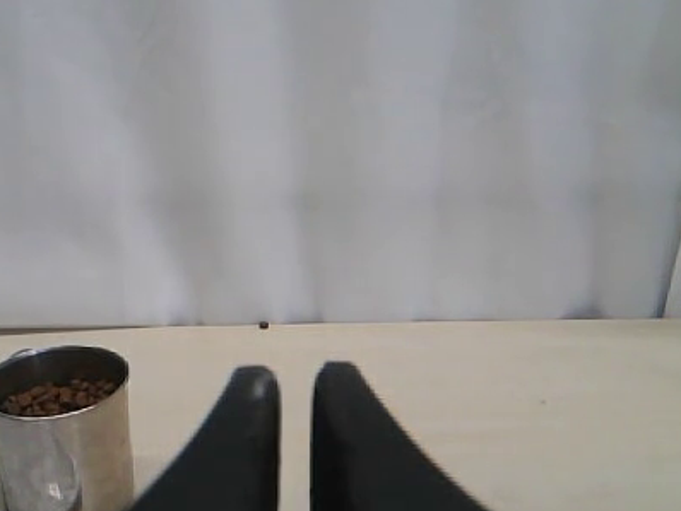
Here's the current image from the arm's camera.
The z-distance from the camera to the spot at column 134, row 383 is six hundred twenty-three millimetres.
Of the spot at column 656, row 400 and the spot at column 498, row 246, the lower depth value goes to the spot at column 656, row 400.
Looking through the camera, the spot at column 168, row 195 is about six hundred eighty-eight millimetres away.
The depth of the spot at column 72, row 122 is six hundred fifty-seven millimetres.
The distance from the camera to the spot at column 187, row 24 is six hundred forty millimetres.
Measured from the camera, the spot at column 522, row 122 is six hundred ninety-four millimetres away.
Between the spot at column 134, row 383 and the spot at column 187, row 24, the distance is two hundred seventy-seven millimetres.
